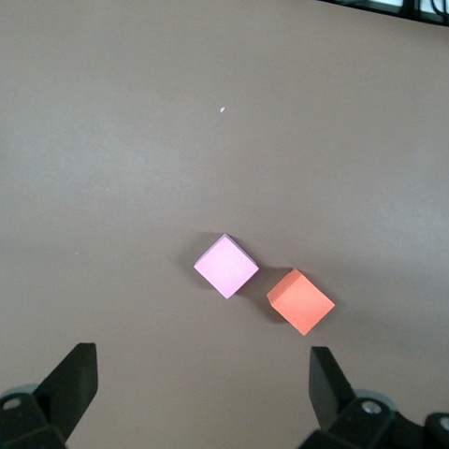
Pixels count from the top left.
the pink block at pixel (224, 266) to the orange block at pixel (295, 296) dist = 10 centimeters.
the pink block at pixel (224, 266) physical width = 7 centimeters.
the pink block at pixel (224, 266) distance to camera = 48 centimeters.
